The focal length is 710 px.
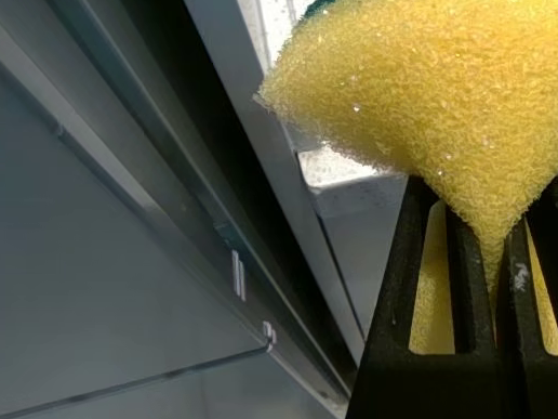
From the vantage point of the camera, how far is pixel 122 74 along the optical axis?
0.248 meters

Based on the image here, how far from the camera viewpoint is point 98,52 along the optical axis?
23.4cm

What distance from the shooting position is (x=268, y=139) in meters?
0.343

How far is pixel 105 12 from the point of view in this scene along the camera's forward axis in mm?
232

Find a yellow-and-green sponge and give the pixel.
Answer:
[485,71]

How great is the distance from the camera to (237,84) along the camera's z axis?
0.297 meters
